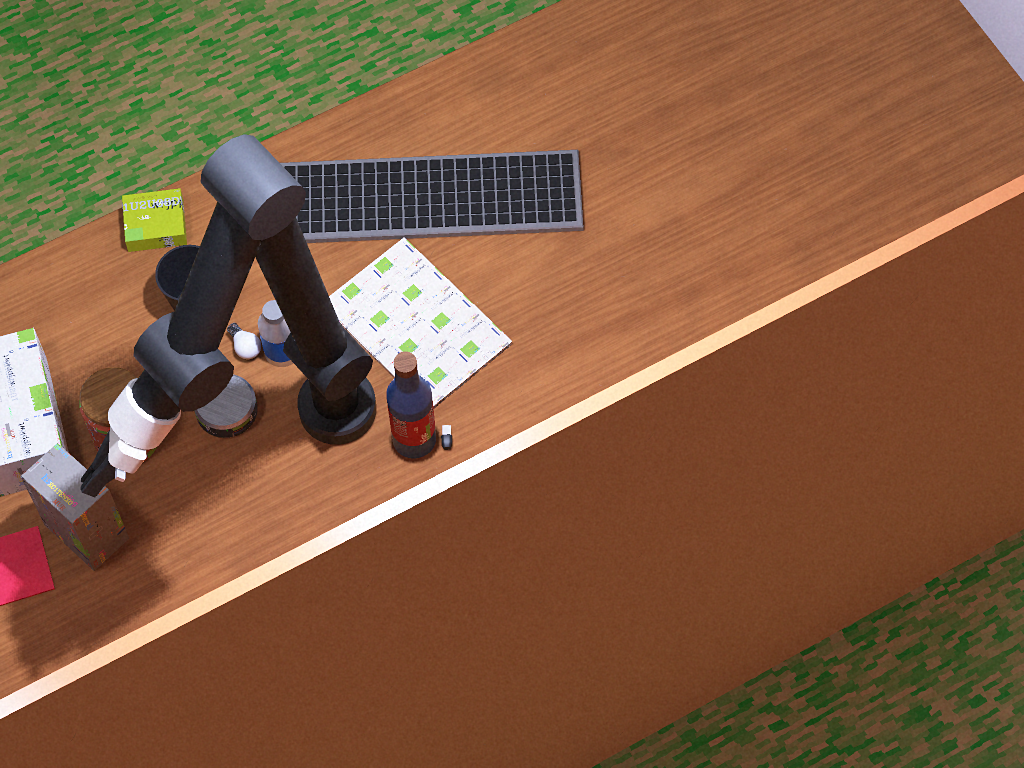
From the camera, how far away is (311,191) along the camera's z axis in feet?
11.02

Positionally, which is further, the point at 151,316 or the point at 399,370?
the point at 151,316

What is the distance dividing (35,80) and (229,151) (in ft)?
6.89

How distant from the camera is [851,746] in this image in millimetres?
3960

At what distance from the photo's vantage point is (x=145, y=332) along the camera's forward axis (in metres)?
2.73

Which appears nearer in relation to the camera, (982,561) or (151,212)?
(151,212)

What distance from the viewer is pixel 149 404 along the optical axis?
2.75 meters

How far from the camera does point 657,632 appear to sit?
3.51 m

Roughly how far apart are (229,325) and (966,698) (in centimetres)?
151.3

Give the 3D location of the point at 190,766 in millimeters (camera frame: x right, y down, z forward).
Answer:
(-405, 482, 2956)

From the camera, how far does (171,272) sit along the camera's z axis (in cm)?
325.9

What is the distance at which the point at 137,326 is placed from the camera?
3.29 meters

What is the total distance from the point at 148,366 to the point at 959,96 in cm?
134.9

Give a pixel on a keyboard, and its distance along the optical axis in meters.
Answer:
(439, 196), 3.353 meters

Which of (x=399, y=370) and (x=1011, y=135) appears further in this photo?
(x=1011, y=135)

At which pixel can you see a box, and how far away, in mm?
[74, 508], 2985 mm

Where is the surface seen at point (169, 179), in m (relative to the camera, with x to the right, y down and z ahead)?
(-0.653, -0.390, 4.474)

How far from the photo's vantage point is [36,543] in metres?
3.14

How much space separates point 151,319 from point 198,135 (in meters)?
1.29
